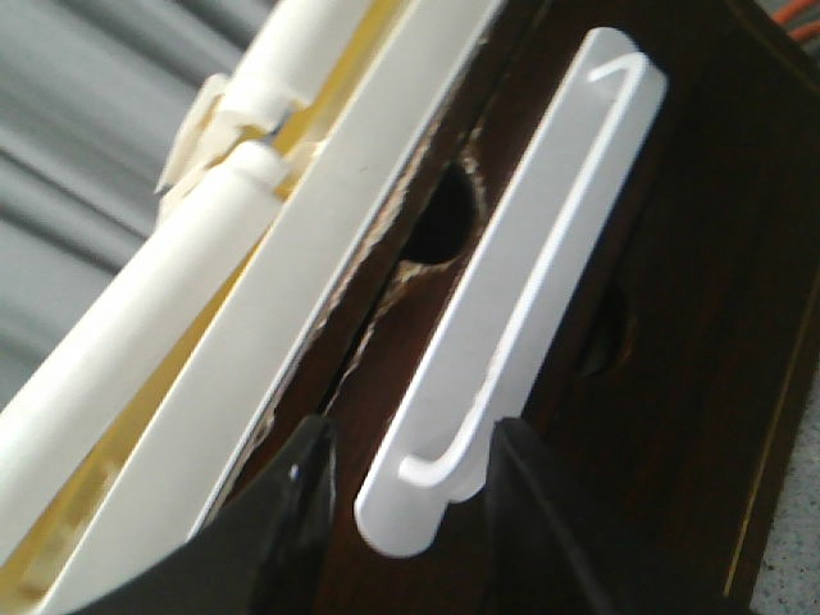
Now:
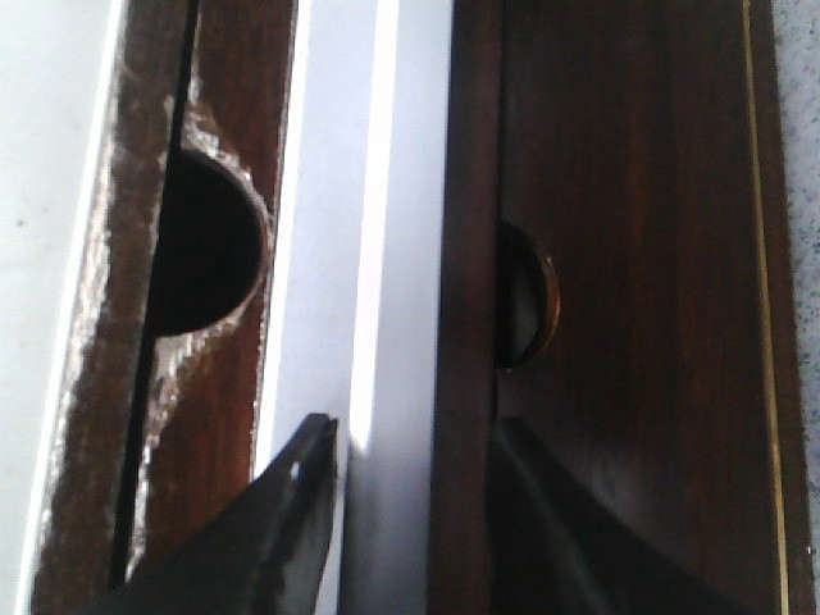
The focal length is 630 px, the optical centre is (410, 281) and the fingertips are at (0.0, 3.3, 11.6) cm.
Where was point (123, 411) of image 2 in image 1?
[375, 288]
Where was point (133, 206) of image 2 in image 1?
[422, 183]
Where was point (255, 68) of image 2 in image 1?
[511, 133]
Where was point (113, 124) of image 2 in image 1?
[431, 135]
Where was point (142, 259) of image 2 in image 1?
[415, 213]
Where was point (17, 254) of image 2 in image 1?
[355, 184]
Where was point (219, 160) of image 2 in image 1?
[472, 176]
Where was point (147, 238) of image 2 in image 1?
[420, 204]
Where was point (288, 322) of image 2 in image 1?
[474, 281]
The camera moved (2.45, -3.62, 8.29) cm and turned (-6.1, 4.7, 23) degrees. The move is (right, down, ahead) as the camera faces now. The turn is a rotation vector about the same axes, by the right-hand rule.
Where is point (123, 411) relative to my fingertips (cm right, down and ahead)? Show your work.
In image 1: (375, 288)
Lens distortion: small
Without the rotation = (375, 288) rotated by (6.1, -4.7, -23) degrees = (316, 246)
Parallax in x = 316 - 123 = 193 px
Pixels from centre = 316 - 410 = -94 px
Depth = (focal length * move right - pixels from centre * move ahead) / parallax = (630 * 2.45 - (-94) * 8.29) / 193 = (1543.5 - (-779.26)) / 193 = 2322.76 / 193 = 12.0 cm
Right of the camera = (x - centre x) * depth / focal length = (123 - 410) * 12.0 / 630 = -5.5 cm
Down from the camera = (y - centre y) * depth / focal length = (411 - 281) * 12.0 / 630 = 2.5 cm
From the fingertips = (right, down, depth) - fingertips = (-5.5, 2.5, 12.0) - (0.0, 3.3, 11.6) = (-5.5, -0.8, 0.4) cm
Between the fingers? no
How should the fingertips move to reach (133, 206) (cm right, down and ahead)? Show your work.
In image 1: (422, 183)
Lens distortion: small
Without the rotation = (422, 183) rotated by (6.1, -4.7, -23) degrees = (317, 128)
Parallax in x = 317 - 133 = 184 px
Pixels from centre = 317 - 410 = -93 px
Depth = (focal length * move right - pixels from centre * move ahead) / parallax = (630 * 2.45 - (-93) * 8.29) / 184 = (1543.5 - (-770.97)) / 184 = 2314.47 / 184 = 12.6 cm
Right of the camera = (x - centre x) * depth / focal length = (133 - 410) * 12.6 / 630 = -5.5 cm
Down from the camera = (y - centre y) * depth / focal length = (206 - 281) * 12.6 / 630 = -1.5 cm
From the fingertips = (right, down, depth) - fingertips = (-5.5, -1.5, 12.6) - (0.0, 3.3, 11.6) = (-5.5, -4.8, 1.0) cm
Between the fingers? no
